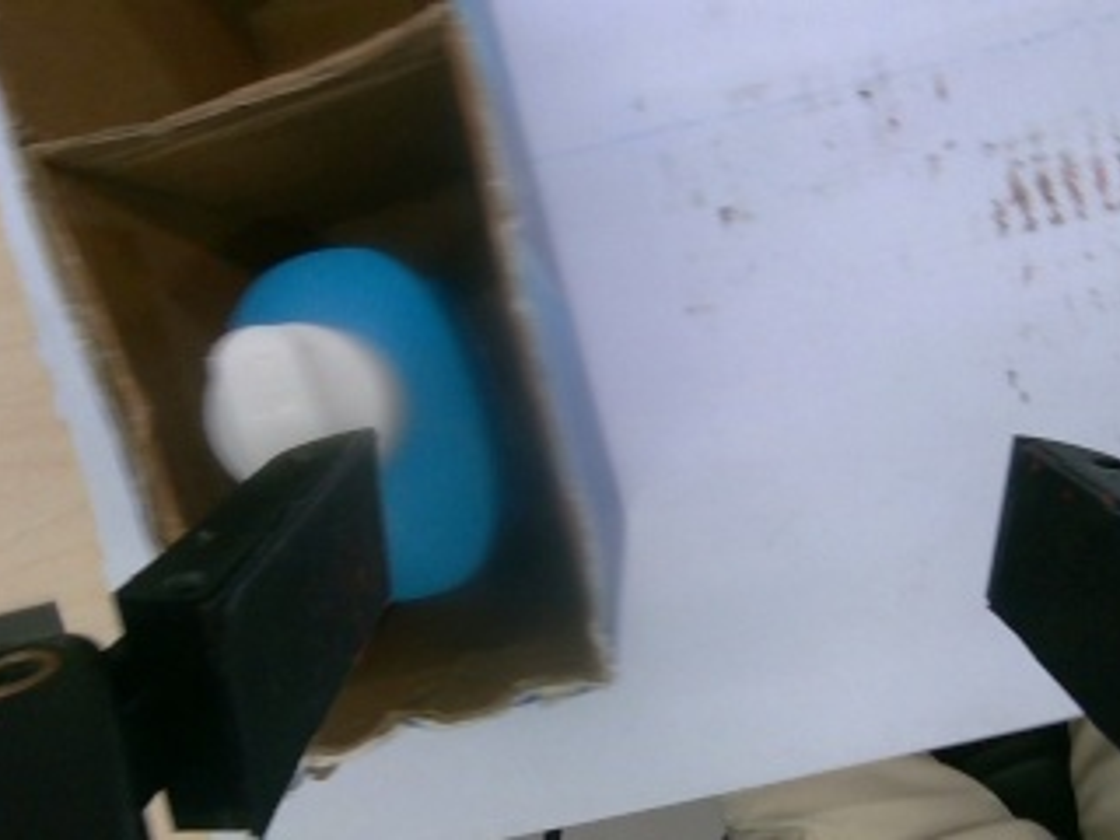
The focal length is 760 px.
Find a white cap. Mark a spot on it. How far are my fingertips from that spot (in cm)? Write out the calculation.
Where the fingertips would meet: at (677, 472), depth ≈ 11.4 cm
White cap: at (299, 386), depth ≈ 13.0 cm
Forward = object depth − fingertip depth = 13.0 − 11.4 = 1.6 cm
Right of the fingertips ≈ -6.3 cm
Down from the fingertips ≈ -1.3 cm
Straight-line distance = √(forward² + right² + down²) = √(1.6² + (-6.3)² + (-1.3)²) = 6.6 cm
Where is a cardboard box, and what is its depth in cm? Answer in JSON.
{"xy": [250, 131], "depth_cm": 18.5}
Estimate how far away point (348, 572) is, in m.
0.088
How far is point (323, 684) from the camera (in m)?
0.082
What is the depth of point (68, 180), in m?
0.167
